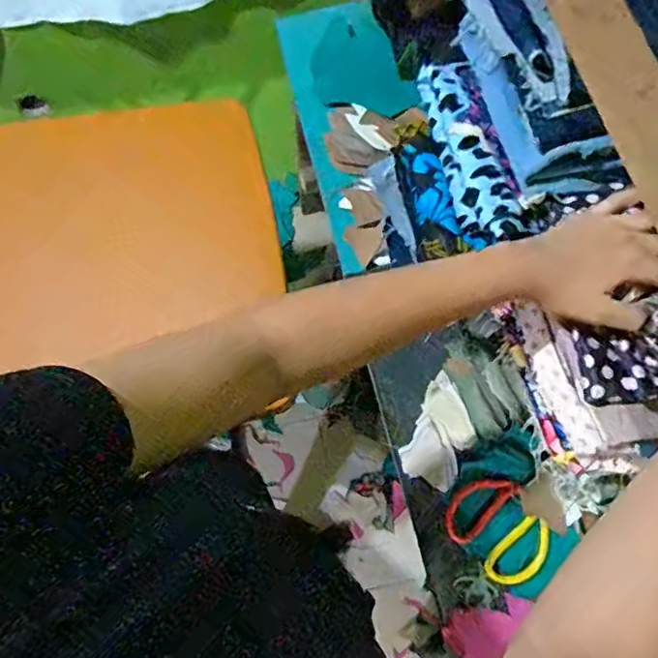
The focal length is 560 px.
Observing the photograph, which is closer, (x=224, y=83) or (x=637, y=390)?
(x=637, y=390)

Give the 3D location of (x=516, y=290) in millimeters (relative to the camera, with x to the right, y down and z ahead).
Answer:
(140, -29, 420)

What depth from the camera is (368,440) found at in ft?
4.53

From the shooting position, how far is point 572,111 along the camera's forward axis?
429 mm

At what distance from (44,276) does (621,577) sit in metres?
1.18

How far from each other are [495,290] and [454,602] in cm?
47.1

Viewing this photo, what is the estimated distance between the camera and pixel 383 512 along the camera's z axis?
1.34 m

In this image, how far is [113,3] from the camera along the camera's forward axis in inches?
40.05

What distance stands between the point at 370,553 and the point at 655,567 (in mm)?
1070

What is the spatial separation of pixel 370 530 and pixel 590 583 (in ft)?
3.44

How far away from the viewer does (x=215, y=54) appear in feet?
3.80

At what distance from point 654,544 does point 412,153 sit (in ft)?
1.26

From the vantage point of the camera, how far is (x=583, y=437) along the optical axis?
44.7 cm

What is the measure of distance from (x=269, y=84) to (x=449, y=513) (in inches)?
40.26

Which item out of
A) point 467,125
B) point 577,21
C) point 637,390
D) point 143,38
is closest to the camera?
point 577,21

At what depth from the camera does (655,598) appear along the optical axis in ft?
1.07

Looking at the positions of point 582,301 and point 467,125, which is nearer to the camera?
point 582,301

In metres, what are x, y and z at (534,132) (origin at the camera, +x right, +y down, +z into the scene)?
(0.162, -0.155, 0.444)

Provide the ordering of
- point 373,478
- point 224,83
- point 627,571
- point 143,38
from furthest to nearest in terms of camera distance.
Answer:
point 373,478
point 224,83
point 143,38
point 627,571

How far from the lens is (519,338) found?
20.13 inches

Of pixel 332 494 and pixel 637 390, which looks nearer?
pixel 637 390

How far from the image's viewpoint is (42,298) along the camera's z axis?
4.023 ft

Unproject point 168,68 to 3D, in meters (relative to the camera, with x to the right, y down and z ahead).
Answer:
(-0.334, -0.543, 1.174)
